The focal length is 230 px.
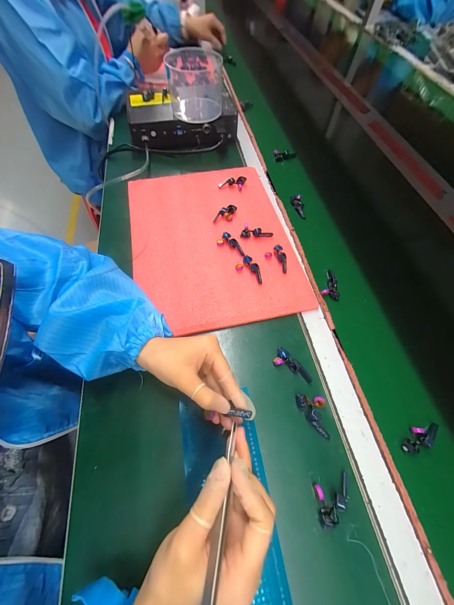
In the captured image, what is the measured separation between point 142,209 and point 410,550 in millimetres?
570

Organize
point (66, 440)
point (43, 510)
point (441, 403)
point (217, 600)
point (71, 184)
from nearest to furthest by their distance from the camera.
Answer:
point (217, 600), point (43, 510), point (66, 440), point (441, 403), point (71, 184)

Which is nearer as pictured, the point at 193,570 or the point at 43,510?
the point at 193,570

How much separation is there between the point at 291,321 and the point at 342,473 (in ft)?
0.59

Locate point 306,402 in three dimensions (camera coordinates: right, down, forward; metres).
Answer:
(0.095, 0.120, 0.274)

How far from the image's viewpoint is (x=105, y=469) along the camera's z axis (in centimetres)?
24.8

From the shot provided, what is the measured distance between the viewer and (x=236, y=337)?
12.49 inches

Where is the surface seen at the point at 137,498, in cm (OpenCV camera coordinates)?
(-9.3, 20.3, 23.6)

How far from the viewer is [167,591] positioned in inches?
6.05

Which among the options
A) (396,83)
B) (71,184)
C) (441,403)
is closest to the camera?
(441,403)

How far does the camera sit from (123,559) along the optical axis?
222 mm

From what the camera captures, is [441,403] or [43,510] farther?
[441,403]

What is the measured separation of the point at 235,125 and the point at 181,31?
58.8 centimetres

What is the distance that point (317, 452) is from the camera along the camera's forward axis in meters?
0.26

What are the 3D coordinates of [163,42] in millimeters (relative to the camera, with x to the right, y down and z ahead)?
(-165, -673, 589)

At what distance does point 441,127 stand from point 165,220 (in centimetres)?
125.0

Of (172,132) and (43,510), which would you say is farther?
(172,132)

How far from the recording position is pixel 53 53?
483 mm

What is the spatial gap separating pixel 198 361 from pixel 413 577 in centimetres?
28.6

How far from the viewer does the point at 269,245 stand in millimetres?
381

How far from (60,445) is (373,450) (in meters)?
0.39

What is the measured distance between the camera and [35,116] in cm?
63.1

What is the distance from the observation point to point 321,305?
13.69 inches
